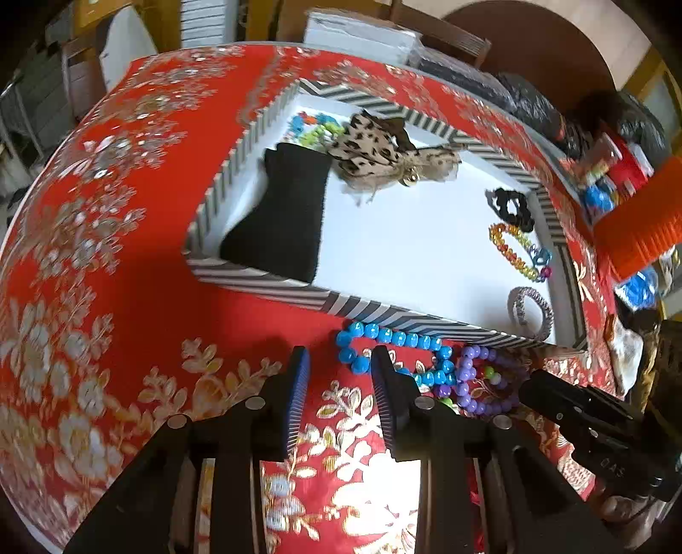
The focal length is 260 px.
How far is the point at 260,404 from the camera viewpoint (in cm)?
8.1

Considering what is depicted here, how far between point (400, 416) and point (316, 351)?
3.28 inches

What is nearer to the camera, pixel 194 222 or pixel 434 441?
pixel 434 441

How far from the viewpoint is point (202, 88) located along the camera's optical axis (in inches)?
9.26

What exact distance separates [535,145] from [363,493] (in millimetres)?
699

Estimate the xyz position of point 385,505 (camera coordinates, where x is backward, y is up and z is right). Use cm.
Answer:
(-11.8, -13.5, 2.7)

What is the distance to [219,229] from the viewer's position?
0.497ft

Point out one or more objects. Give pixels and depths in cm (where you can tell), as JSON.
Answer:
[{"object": "orange ribbed container", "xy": [640, 238]}, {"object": "black pouch", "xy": [286, 221], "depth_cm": 14.2}, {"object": "striped-rim tray", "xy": [273, 281], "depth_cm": 12.4}, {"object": "white cloth", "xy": [627, 358]}, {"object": "purple bead bracelet", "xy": [473, 375]}, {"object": "blue bead bracelet", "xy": [397, 339]}]

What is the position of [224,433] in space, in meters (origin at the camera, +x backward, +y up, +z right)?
(-0.065, -0.045, -0.036)

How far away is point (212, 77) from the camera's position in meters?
0.25

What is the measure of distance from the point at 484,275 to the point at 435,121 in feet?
0.57

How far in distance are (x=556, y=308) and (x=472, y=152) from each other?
0.663 feet

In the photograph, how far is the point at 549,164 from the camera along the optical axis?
389 mm

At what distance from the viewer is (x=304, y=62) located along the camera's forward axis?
1.025 feet

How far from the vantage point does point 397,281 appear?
0.18m

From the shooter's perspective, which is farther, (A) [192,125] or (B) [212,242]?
(A) [192,125]

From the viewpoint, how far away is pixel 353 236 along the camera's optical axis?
0.603 feet
